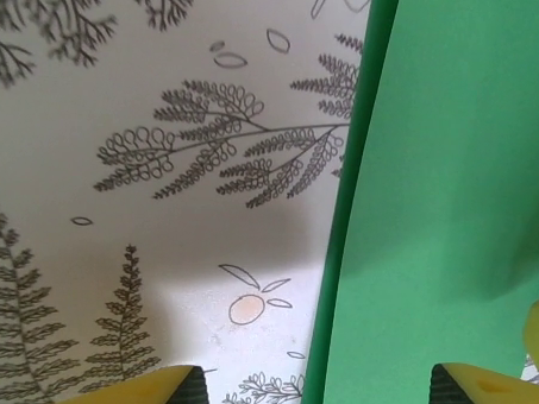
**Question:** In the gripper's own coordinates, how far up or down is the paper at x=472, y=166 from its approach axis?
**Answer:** You'd move 2.9 centimetres up.

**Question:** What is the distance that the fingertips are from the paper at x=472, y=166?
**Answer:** 7.1 centimetres, roughly.

